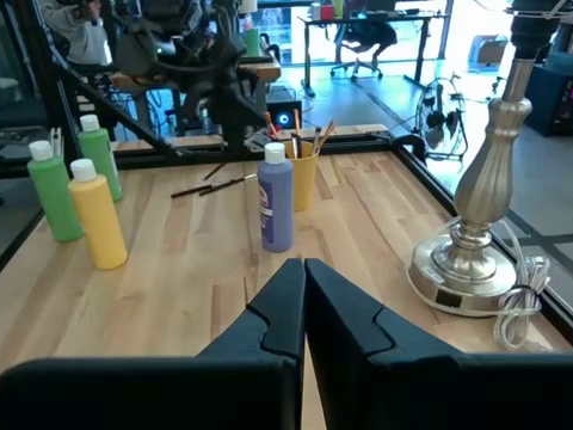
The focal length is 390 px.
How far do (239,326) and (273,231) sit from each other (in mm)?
511

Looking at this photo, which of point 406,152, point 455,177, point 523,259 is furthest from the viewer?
point 455,177

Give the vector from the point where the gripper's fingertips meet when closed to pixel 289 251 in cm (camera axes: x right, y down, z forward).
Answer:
(-0.3, 3.7, 48.6)

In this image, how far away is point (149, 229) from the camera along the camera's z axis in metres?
0.65

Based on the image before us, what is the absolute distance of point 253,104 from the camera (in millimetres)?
575

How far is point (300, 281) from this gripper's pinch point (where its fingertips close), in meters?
0.02

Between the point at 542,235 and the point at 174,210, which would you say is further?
the point at 542,235

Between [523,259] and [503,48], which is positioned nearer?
[523,259]

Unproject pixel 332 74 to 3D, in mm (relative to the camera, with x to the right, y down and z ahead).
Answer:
(550, -1686, 4686)

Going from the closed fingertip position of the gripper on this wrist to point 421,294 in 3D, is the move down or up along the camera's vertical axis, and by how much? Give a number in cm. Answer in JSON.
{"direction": "down", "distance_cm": 8.2}

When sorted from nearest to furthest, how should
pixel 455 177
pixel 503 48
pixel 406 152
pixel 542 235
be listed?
pixel 406 152
pixel 542 235
pixel 455 177
pixel 503 48

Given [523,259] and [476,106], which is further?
[476,106]

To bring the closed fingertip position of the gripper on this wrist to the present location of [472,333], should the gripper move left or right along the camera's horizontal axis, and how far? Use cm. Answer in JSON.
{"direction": "right", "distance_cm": 20.7}

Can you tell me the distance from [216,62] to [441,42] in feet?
14.75

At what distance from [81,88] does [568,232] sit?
2.30m

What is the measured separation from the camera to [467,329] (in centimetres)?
45.9

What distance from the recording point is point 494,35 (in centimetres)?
410.3

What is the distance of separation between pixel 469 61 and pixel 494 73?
30.3 cm

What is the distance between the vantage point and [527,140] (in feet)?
10.27

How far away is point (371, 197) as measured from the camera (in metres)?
0.73

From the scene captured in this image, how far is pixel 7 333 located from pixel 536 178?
2.93m

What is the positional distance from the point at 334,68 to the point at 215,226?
4.23 meters

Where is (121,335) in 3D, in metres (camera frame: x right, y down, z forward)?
(-0.198, 0.144, 0.458)

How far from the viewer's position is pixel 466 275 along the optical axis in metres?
0.48

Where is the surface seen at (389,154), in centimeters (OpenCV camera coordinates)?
(23.7, -13.9, 90.1)

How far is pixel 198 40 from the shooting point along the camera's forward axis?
52.9cm

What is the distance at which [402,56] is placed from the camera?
4.48m
